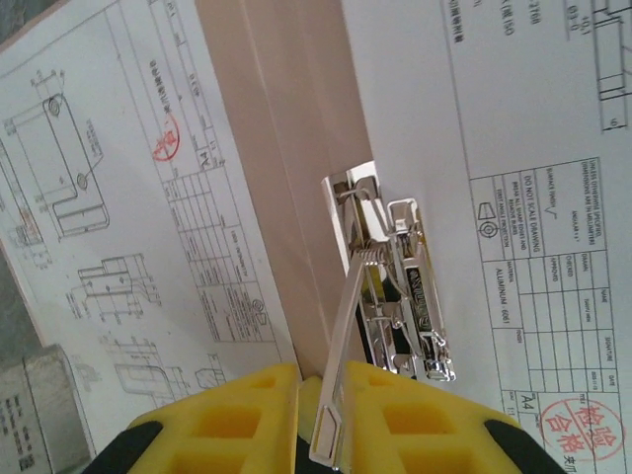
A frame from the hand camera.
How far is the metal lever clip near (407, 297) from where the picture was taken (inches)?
6
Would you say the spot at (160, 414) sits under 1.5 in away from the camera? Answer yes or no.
no
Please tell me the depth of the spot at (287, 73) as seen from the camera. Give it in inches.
6
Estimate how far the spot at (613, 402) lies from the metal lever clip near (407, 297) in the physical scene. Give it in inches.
3
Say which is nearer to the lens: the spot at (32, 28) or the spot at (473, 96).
spot at (473, 96)
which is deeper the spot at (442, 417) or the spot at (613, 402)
spot at (613, 402)
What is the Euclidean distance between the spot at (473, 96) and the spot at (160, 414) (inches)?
5
